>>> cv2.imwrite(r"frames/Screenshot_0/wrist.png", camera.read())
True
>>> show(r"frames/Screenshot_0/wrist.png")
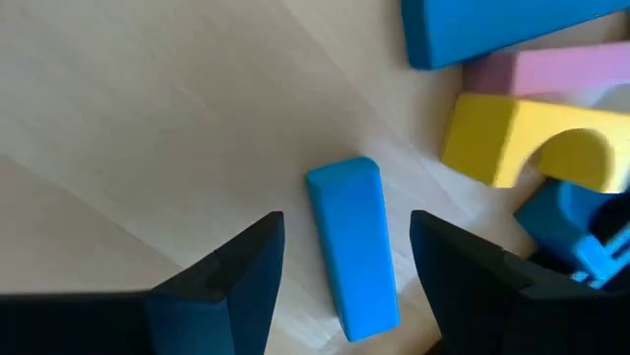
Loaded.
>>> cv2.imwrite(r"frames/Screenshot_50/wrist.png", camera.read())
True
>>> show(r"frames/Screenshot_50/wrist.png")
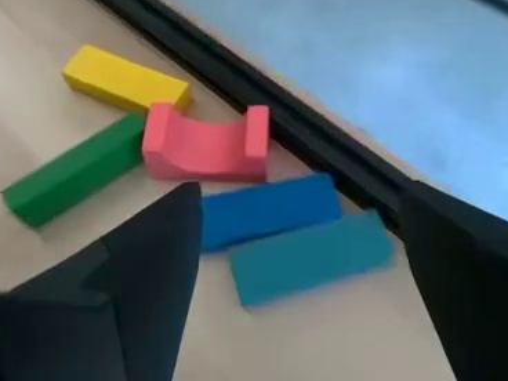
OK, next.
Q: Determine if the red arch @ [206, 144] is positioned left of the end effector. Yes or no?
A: Yes.
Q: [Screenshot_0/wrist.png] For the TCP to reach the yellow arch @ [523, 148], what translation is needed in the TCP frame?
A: Move 2.3 inches to the right, 1.1 inches up and 0.3 inches forward.
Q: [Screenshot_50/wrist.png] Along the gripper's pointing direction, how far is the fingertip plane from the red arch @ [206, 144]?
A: It's 5.0 inches.
